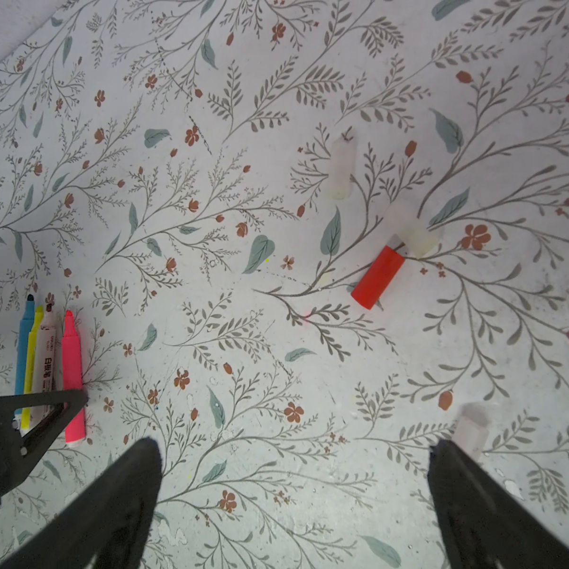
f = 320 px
So in this frame, is the pink pen at column 69, row 340 off to the left or the right of the gripper? Format: JSON
=> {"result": "left"}
how far and which way, in camera directions (left/right, up/down, forward/back), is the yellow pen at column 38, row 316 from the pink pen at column 69, row 340? Report lengths in cm. Use signs: + is right and down and forward. Format: JSON
=> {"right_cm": -5, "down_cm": -2, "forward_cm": 2}
